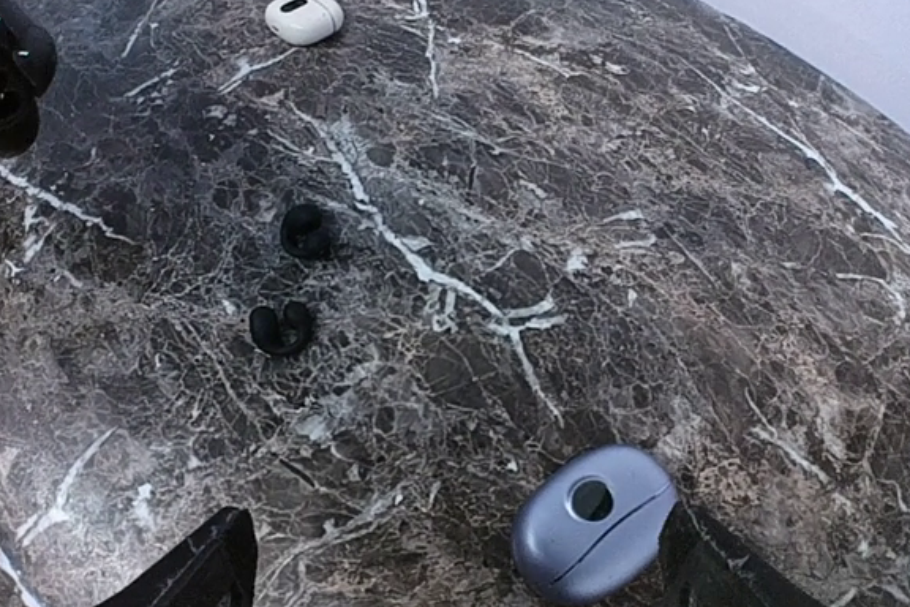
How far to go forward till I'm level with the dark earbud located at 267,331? about 0.116 m
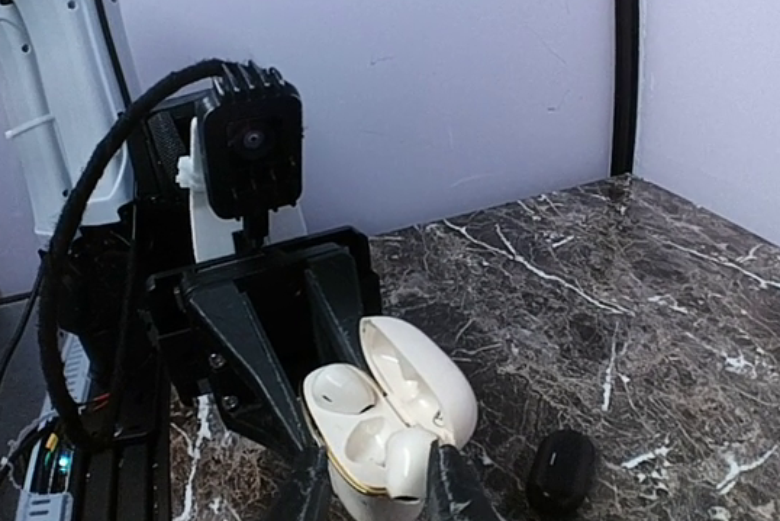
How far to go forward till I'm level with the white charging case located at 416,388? about 0.032 m
